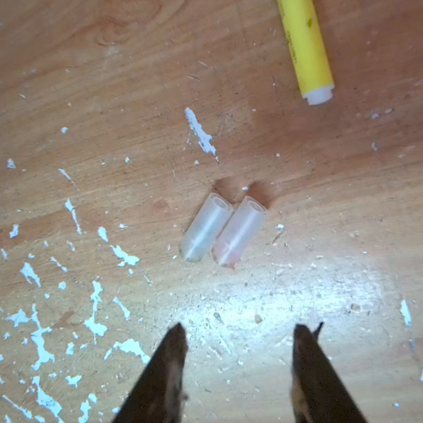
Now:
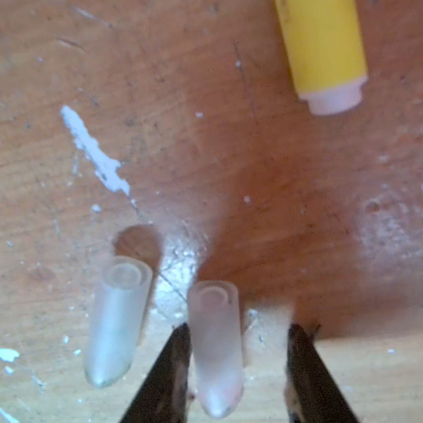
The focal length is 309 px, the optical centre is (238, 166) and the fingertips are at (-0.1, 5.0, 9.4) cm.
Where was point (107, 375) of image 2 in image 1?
[195, 255]
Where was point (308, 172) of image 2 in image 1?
[310, 139]
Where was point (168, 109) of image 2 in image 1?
[238, 107]
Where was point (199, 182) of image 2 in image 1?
[252, 146]
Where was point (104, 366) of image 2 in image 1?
[195, 248]
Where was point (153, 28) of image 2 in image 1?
[234, 69]
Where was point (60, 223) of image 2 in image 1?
[176, 171]
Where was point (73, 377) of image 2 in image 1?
[169, 276]
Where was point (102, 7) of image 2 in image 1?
[210, 60]
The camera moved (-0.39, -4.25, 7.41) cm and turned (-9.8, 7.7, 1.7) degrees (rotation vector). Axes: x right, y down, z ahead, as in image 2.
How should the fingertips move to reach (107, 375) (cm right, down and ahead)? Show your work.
Match in image 1: (195, 255)
Lens distortion: small
Without the rotation = (195, 255) rotated by (9.8, -7.7, -1.7) degrees = (156, 203)
Disparity in y = 203 − 375 = -172 px
Pixels from centre = 203 − 166 = 37 px
Depth = (focal length × move down − pixels from centre × move ahead) / disparity = (309 × (-4.25) − 37 × 7.41) / (-172) = (-1313.25 − 274.17) / (-172) = -1587.42 / (-172) = 9.2 cm
Right of the camera ≈ -3.9 cm
Down from the camera ≈ 5.9 cm
From the fingertips = (right, down, depth) − fingertips = (-3.9, 5.9, 9.2) − (-0.1, 5.0, 9.4) = (-3.8, 0.9, -0.2) cm
Between the fingers? maybe
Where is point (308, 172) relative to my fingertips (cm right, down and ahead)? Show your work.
Match in image 1: (310, 139)
Lens distortion: small
Without the rotation = (310, 139) rotated by (9.8, -7.7, -1.7) degrees = (267, 84)
Disparity in y = 84 − 172 = -88 px
Pixels from centre = 84 − 166 = -82 px
Depth = (focal length × move down − pixels from centre × move ahead) / disparity = (309 × (-4.25) − (-82) × 7.41) / (-88) = (-1313.25 − (-607.62)) / (-88) = -705.63 / (-88) = 8.0 cm
Right of the camera = (x − centre x) × depth / focal length = (308 − 238) × 8.0 / 309 = 1.8 cm
Down from the camera = (y − centre y) × depth / focal length = (172 − 166) × 8.0 / 309 = 0.2 cm
From the fingertips = (right, down, depth) − fingertips = (1.8, 0.2, 8.0) − (-0.1, 5.0, 9.4) = (1.9, -4.8, -1.4) cm
Between the fingers? no
